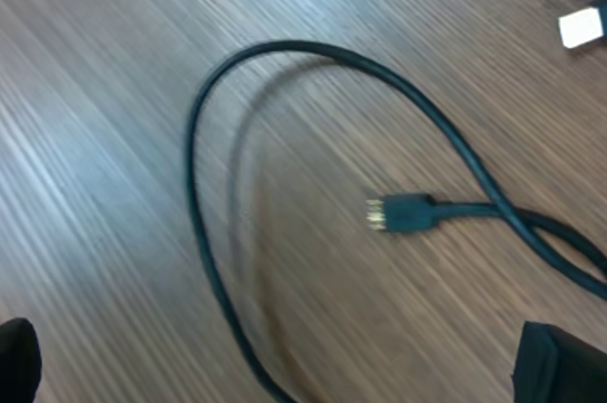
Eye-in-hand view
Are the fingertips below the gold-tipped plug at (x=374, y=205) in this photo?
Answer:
Yes.
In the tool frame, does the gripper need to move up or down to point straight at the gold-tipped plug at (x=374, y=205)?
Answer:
Down.
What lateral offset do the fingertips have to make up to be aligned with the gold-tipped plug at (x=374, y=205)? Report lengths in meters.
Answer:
Right: 0.039 meters.
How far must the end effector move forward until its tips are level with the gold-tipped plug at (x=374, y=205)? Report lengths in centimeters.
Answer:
Around 12.4 centimeters.
